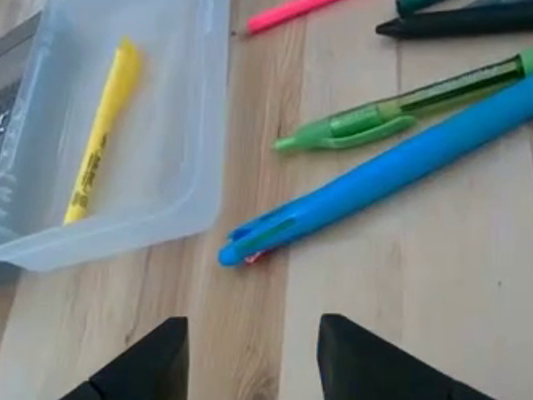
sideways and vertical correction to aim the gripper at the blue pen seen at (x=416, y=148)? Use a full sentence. The in-plane displacement between the gripper axis and the blue pen seen at (x=416, y=148) amounts to 64 mm to the right and 27 mm up.
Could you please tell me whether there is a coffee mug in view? No, there is no coffee mug in view.
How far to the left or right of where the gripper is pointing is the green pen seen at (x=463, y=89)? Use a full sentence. With respect to the gripper tips, the lateral displacement of the green pen seen at (x=463, y=89) is 83 mm to the right.
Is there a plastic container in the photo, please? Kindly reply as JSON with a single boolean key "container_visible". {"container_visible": true}
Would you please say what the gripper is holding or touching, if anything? The gripper isn't holding anything; its jaws are open and empty.
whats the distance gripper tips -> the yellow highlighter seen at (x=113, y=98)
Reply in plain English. Straight-line range from the fingertips to the yellow highlighter seen at (x=113, y=98): 239 mm.
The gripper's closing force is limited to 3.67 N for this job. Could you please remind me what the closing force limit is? 3.67 N
